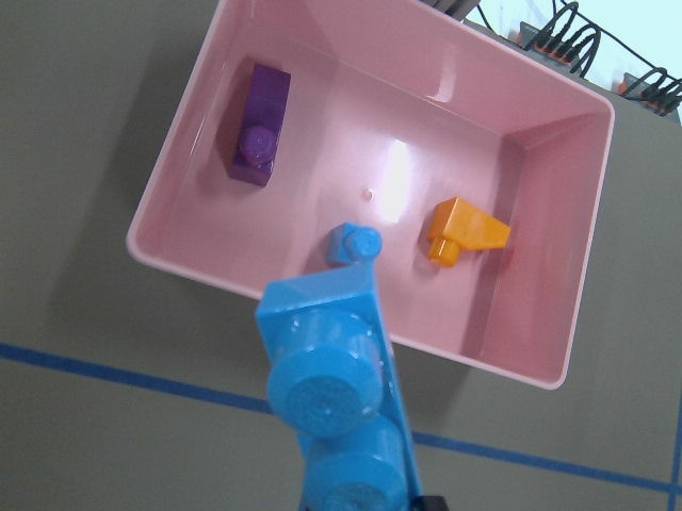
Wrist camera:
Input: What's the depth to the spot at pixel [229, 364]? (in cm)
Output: 39.8 cm
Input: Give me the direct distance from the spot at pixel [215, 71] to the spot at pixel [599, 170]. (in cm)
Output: 31.8 cm
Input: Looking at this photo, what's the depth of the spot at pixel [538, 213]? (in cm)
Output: 45.9 cm
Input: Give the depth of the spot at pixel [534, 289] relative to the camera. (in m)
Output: 0.431 m
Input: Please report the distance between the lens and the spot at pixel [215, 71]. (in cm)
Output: 38.5 cm
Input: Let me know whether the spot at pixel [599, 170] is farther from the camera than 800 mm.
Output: no
